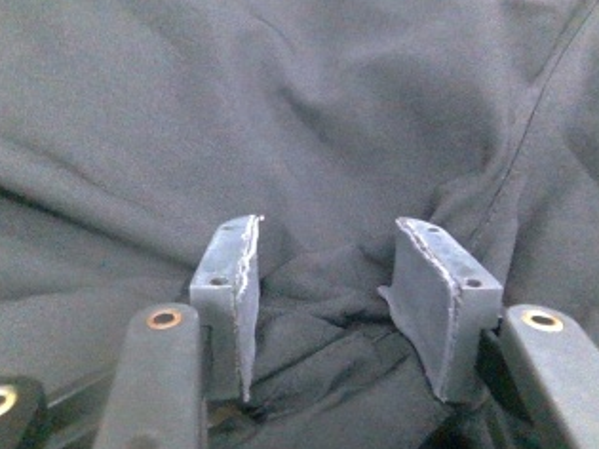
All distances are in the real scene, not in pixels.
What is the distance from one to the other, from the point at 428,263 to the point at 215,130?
0.10 metres

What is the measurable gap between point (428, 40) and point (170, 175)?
0.12 m

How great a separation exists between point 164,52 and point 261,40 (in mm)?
40

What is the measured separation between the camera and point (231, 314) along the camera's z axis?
0.245ft

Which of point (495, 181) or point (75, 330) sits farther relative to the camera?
point (495, 181)

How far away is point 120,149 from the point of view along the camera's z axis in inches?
5.80

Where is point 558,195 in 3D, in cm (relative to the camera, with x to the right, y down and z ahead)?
(10.8, -1.2, 17.4)

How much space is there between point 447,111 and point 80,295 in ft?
0.49

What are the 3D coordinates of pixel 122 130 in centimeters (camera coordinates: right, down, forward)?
(-6.5, -3.5, 15.0)

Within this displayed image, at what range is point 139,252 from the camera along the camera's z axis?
0.446 feet

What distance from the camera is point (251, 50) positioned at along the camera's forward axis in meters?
0.17

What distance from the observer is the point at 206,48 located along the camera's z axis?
165 millimetres

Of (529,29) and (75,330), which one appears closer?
(75,330)

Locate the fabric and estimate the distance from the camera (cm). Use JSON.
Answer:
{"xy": [269, 113], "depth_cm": 16.9}

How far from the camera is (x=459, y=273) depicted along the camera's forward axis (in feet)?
0.27

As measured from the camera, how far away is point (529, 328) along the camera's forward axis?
0.07 m

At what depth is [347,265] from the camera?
0.15 m
